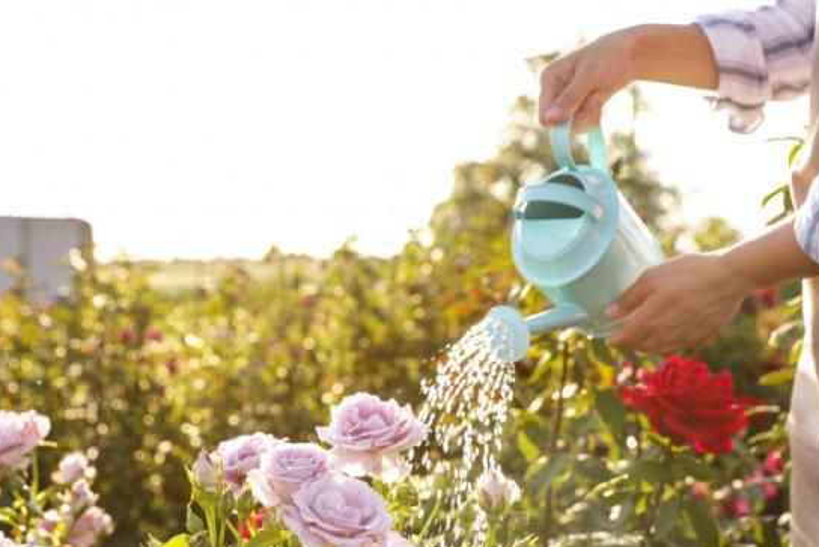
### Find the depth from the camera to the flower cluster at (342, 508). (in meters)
The camera is 1.351 m from the flower cluster at (342, 508).

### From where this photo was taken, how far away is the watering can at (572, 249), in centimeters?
It's 165.9 cm away.

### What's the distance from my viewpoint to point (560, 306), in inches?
Around 66.7 in.

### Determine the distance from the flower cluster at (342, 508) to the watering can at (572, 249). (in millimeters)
Just about 430 mm.

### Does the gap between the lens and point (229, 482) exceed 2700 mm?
no

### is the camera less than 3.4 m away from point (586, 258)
yes

